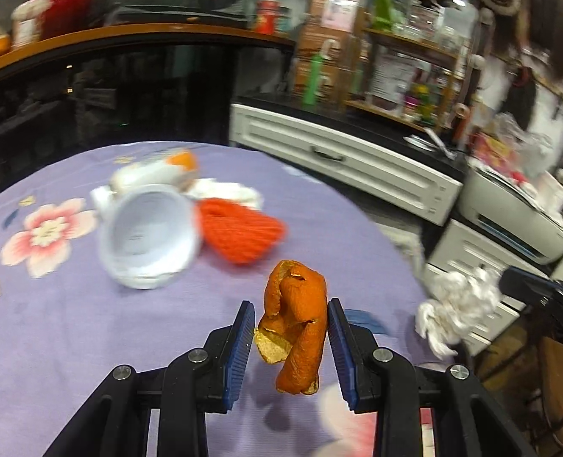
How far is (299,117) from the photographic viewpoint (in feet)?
2.518

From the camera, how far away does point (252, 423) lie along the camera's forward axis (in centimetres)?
13.7

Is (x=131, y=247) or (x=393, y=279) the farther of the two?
(x=393, y=279)

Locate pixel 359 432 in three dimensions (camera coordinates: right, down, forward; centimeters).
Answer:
(5.4, 14.3, 13.5)

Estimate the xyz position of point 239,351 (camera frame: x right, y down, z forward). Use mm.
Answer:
(-16, 44, 85)

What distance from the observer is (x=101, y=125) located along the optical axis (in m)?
1.491

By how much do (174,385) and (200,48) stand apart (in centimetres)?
162.2

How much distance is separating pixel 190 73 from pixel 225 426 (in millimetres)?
1663

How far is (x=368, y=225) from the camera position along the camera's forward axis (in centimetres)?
34.3

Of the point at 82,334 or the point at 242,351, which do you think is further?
the point at 82,334

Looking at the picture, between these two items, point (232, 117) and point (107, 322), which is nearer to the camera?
point (107, 322)

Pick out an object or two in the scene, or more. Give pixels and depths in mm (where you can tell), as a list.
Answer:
- tissue [455,308]
- curled orange peel [295,325]: 108 mm
- white bottle [151,173]: 281 mm
- orange net [240,232]
- purple flowered tablecloth [79,329]: 161 mm
- empty cup [146,240]: 221 mm

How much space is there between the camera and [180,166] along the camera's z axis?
12.13 inches

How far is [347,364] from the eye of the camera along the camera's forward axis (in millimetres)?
73

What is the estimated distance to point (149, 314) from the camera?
192 mm

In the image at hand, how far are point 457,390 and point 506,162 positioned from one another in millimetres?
785

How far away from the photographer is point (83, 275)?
206 mm

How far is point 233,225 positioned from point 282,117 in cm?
65.9
